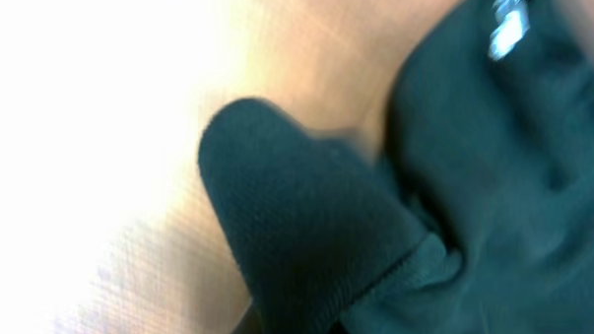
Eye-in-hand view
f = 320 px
distance from camera to the point at [117, 274] (centimeters): 12.5
distance from camera to the point at [411, 205] (centimeters): 18.2
distance from camera to the point at [33, 326] (centimeters): 11.4
distance from camera to the point at [517, 245] (centimeters): 21.0
distance from camera to the point at [418, 30] (centimeters): 19.6
distance from camera to the point at [538, 35] (centimeters): 22.8
estimated depth of the point at [283, 73] (centimeters): 15.9
measured distance the point at [411, 205] to the point at [517, 245] (centimeters): 9.0
